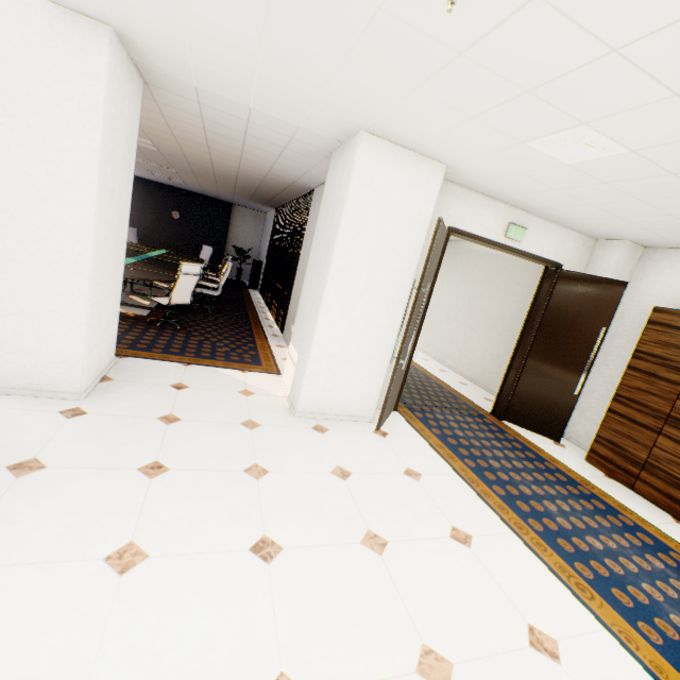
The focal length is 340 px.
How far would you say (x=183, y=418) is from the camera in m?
3.26

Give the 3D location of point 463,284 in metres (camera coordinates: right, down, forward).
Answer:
(2.97, -1.34, 8.16)

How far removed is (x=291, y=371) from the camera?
430 cm

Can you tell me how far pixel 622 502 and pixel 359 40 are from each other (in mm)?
5011

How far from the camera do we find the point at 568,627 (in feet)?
6.82

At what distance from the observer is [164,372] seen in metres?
4.12

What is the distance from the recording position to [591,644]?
2.00 metres

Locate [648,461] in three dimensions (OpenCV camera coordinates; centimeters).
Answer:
(364, 144, 401)

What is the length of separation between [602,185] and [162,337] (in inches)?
227

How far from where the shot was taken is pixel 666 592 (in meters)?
2.57

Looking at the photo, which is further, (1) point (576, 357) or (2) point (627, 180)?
(1) point (576, 357)

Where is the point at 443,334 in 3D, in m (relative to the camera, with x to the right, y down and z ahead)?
(2.61, -0.15, 8.57)

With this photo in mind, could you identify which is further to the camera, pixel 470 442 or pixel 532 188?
pixel 470 442

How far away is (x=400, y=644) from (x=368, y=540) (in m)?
0.65

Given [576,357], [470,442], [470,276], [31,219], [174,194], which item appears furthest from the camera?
[174,194]

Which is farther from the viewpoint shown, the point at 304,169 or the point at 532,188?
the point at 304,169

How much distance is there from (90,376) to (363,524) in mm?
2876

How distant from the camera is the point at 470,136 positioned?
278 centimetres

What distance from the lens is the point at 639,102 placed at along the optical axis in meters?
1.87

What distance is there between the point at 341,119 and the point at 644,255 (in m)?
4.63

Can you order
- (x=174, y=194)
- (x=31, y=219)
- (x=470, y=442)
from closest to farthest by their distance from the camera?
1. (x=31, y=219)
2. (x=470, y=442)
3. (x=174, y=194)

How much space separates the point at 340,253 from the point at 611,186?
2.51 m

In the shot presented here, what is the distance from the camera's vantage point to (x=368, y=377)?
401 centimetres
